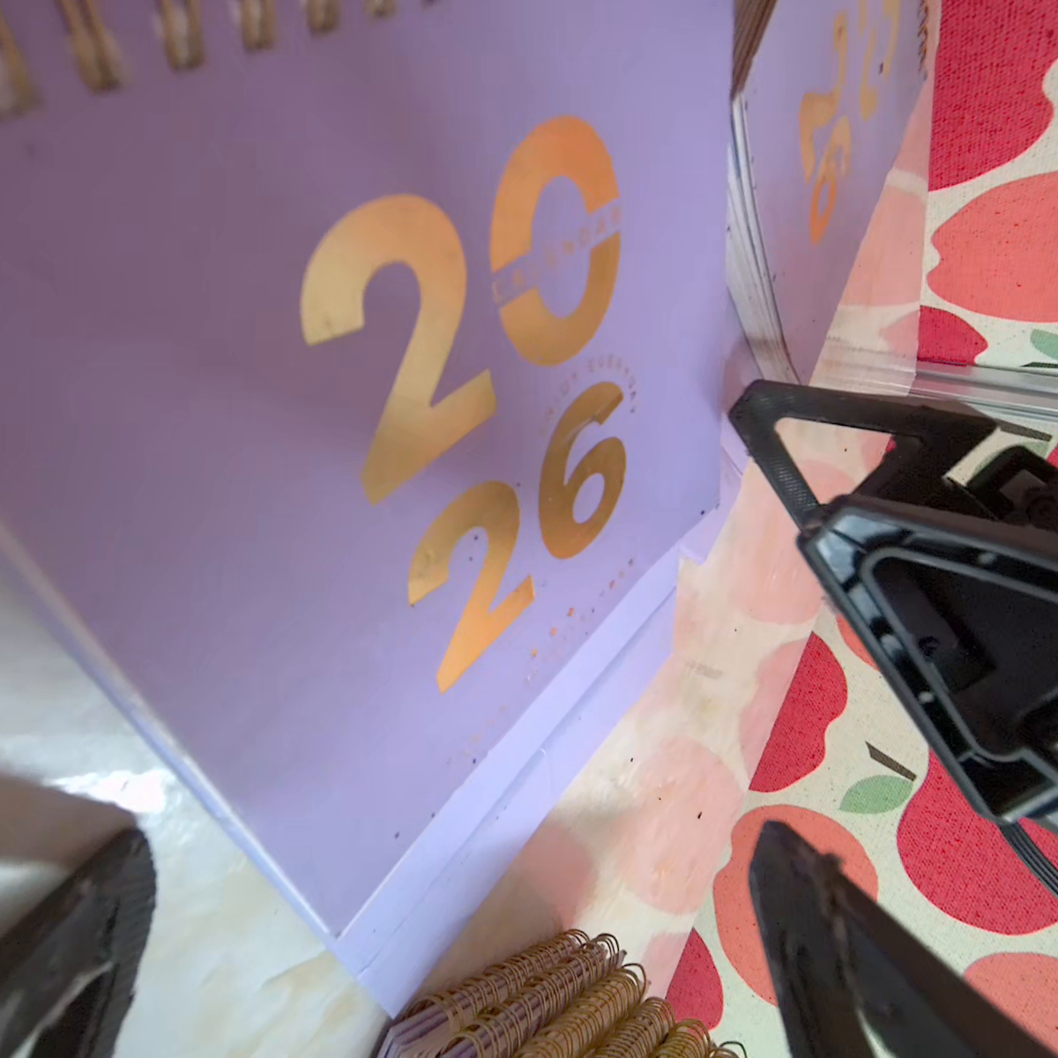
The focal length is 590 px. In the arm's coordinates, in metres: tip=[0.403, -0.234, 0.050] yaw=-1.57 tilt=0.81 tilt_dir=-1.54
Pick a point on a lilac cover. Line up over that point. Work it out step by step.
Lilac cover: at (62, 262)
Where the gripper would land: (340, 759)
Gap right in the picture ~ -0.027 m
Gap up in the picture ~ 0.083 m
Picture right, in the arm's axes = (cos(yaw), sin(yaw)) = (cos(-1.57), sin(-1.57)) = (0.001, -1.000)
Picture up, in the arm's axes = (-sin(yaw), cos(yaw)) = (1.000, 0.001)
Move = gap right * picture right + gap up * picture up = -0.027 * (0.001, -1.000) + 0.083 * (1.000, 0.001) = (0.083, 0.027) m
Goal = tip + move = (0.403, -0.234) + (0.083, 0.027) = (0.486, -0.207) m
Distance to move = sqrt(0.083**2 + 0.027**2) = 0.087 m
Lined up before moving (within 0.02 m)? 0.087 >= 0.02, so no
